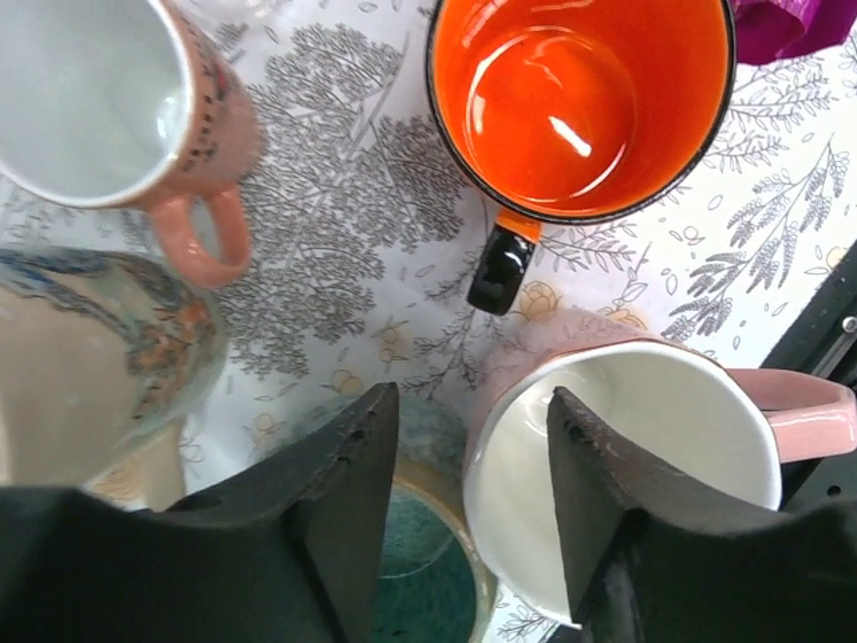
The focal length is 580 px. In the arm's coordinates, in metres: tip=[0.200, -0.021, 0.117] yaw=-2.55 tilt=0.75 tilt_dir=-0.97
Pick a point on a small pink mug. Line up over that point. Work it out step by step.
Small pink mug: pixel (109, 101)
Where the gripper would land: (477, 339)
Error right in the picture ≈ -0.138 m
Error up in the picture ≈ 0.095 m
Picture right, in the arm's axes = (cos(yaw), sin(yaw)) = (cos(-2.55), sin(-2.55)) = (-0.830, -0.558)
Picture up, in the arm's axes = (-sin(yaw), cos(yaw)) = (0.558, -0.830)
Move = error right × picture right + error up × picture up = -0.138 × (-0.830, -0.558) + 0.095 × (0.558, -0.830) = (0.168, -0.002) m
Target = tip + move = (0.200, -0.021) + (0.168, -0.002) = (0.368, -0.023) m
Distance to move = √(0.168² + (-0.002)²) = 0.168 m
Lined up before moving (within 0.02 m)? 0.168 ≥ 0.02, so no
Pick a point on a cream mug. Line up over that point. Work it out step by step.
Cream mug: pixel (30, 362)
Where the gripper would land: (477, 339)
Error right in the picture ≈ -0.104 m
Error up in the picture ≈ 0.012 m (measured in the arm's xy plane; from this camera angle, the point appears below the landing spot)
Picture right, in the arm's axes = (cos(yaw), sin(yaw)) = (cos(-2.55), sin(-2.55)) = (-0.830, -0.558)
Picture up, in the arm's axes = (-sin(yaw), cos(yaw)) = (0.558, -0.830)
Move = error right × picture right + error up × picture up = -0.104 × (-0.830, -0.558) + 0.012 × (0.558, -0.830) = (0.093, 0.048) m
Target = tip + move = (0.200, -0.021) + (0.093, 0.048) = (0.293, 0.027) m
Distance to move = √(0.093² + 0.048²) = 0.105 m
Lined up before moving (within 0.02 m)? 0.105 ≥ 0.02, so no
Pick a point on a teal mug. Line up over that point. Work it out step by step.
Teal mug: pixel (426, 590)
Where the gripper would land: (477, 339)
Error right in the picture ≈ -0.022 m
Error up in the picture ≈ -0.109 m
Picture right, in the arm's axes = (cos(yaw), sin(yaw)) = (cos(-2.55), sin(-2.55)) = (-0.830, -0.558)
Picture up, in the arm's axes = (-sin(yaw), cos(yaw)) = (0.558, -0.830)
Move = error right × picture right + error up × picture up = -0.022 × (-0.830, -0.558) + (-0.109) × (0.558, -0.830) = (-0.043, 0.103) m
Target = tip + move = (0.200, -0.021) + (-0.043, 0.103) = (0.157, 0.082) m
Distance to move = √((-0.043)² + 0.103²) = 0.112 m
Lined up before moving (within 0.02 m)? 0.112 ≥ 0.02, so no
